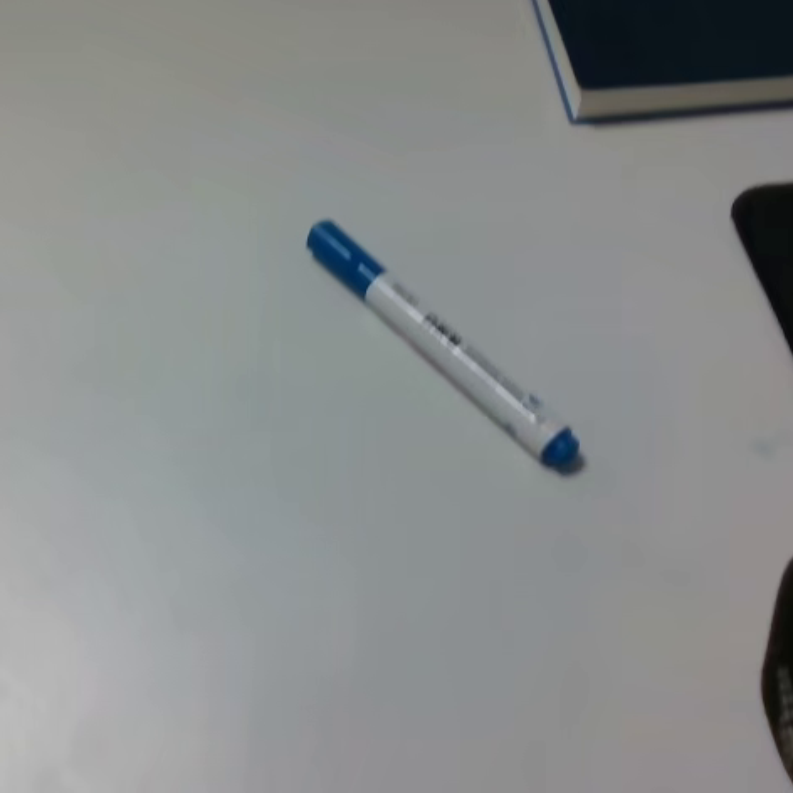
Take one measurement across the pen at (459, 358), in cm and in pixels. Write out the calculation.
Physical size ~ 13.9 cm
Edges: (314, 226), (574, 462)
Apparent size = sqrt((574 - 314)**2 + (462 - 226)**2) = 351 px
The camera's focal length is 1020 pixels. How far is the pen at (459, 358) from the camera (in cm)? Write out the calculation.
Distance from the camera = focal length * physical size / apparent size = 1020 * 13.9 / 351 = 40.4 cm
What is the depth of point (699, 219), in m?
0.434
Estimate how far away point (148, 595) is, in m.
0.345
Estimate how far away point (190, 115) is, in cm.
46.2
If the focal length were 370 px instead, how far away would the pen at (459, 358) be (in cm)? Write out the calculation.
Distance from the camera = focal length * physical size / apparent size = 370 * 13.9 / 351 = 14.7 cm
